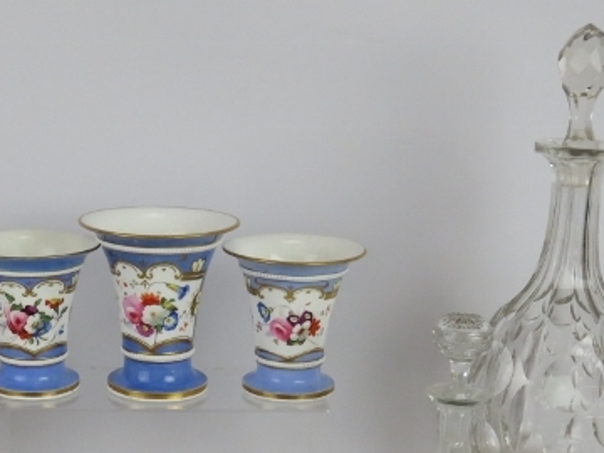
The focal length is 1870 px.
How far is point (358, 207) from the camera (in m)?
1.421
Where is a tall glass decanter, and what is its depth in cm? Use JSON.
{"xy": [564, 331], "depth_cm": 133.4}
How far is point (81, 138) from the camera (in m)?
1.392
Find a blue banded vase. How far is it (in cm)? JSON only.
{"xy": [158, 294], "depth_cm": 127.7}
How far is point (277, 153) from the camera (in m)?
1.400
